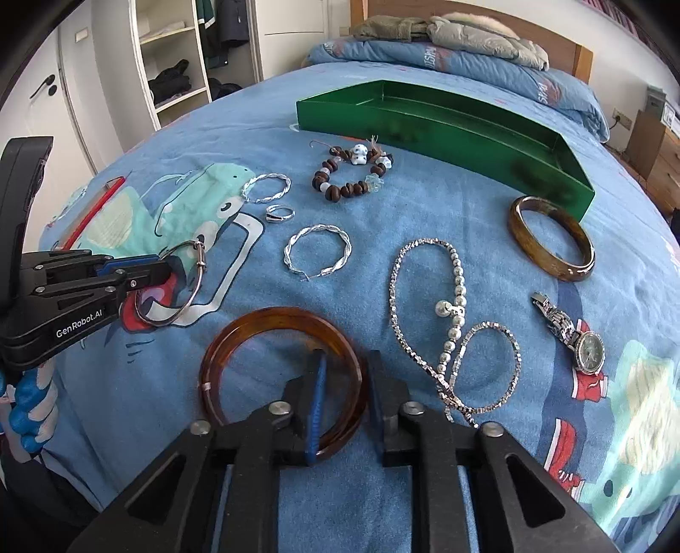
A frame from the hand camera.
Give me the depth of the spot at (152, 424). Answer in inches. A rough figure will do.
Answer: Roughly 4in from the viewpoint.
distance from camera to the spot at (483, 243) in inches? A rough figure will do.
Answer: Approximately 5in.
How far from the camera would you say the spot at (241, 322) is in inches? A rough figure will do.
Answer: 5in.
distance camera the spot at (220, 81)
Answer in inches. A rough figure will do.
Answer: Depth: 43in.
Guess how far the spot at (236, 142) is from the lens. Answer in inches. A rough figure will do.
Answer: The depth is 10in.
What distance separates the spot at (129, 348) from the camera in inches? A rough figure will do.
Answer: Somewhere near 5in.
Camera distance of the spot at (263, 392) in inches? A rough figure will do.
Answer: The camera is 4in from the spot at (263, 392).
